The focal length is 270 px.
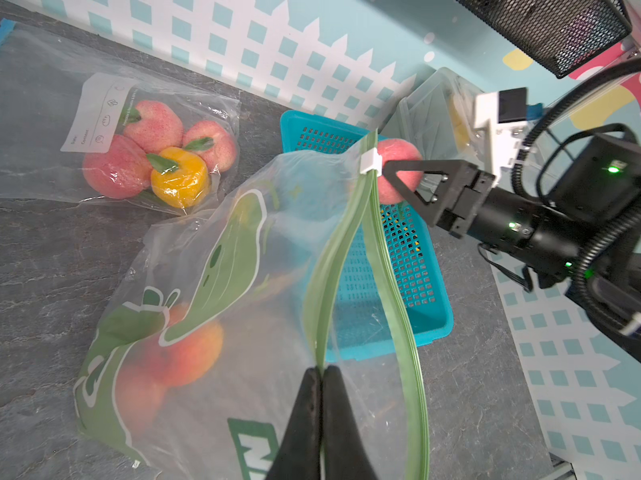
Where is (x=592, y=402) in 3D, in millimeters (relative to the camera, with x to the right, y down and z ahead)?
(579, 323, 579)

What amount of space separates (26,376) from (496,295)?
2.804 ft

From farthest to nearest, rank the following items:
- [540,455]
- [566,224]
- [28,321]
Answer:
[540,455]
[28,321]
[566,224]

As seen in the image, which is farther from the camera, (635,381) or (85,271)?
(635,381)

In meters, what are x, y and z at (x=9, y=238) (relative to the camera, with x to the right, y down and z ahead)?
(-0.341, -0.002, 0.296)

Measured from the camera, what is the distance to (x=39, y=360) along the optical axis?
27.6 centimetres

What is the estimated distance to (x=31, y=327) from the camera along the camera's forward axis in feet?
0.922

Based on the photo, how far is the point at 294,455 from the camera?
0.062 metres

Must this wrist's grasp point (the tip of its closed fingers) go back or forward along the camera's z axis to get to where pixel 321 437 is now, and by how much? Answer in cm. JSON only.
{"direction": "back", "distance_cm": 2.2}

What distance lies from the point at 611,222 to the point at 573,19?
0.294 m

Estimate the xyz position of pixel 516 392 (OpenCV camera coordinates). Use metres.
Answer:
(0.428, 0.312, 0.596)

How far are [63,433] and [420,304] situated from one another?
0.473 metres

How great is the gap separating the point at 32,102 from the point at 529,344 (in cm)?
105.1

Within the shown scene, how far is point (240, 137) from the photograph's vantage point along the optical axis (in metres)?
0.490

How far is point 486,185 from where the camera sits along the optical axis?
24.7 cm

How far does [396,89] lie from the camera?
614 mm

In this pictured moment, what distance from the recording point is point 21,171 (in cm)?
31.9

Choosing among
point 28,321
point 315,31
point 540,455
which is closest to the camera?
point 28,321

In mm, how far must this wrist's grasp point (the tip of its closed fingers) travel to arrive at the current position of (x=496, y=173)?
264

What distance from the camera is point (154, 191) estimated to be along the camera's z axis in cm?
33.9

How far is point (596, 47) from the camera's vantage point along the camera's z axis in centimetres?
36.0

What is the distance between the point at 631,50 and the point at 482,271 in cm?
51.4

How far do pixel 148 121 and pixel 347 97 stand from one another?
43.0 centimetres

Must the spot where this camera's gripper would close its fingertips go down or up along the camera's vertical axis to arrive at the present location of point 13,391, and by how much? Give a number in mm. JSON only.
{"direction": "down", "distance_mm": 87}

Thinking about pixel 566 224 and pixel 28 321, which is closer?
pixel 566 224

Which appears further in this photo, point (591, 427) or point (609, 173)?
point (591, 427)

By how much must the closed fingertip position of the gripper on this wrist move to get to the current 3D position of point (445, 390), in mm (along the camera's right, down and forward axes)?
(232, 213, 409)
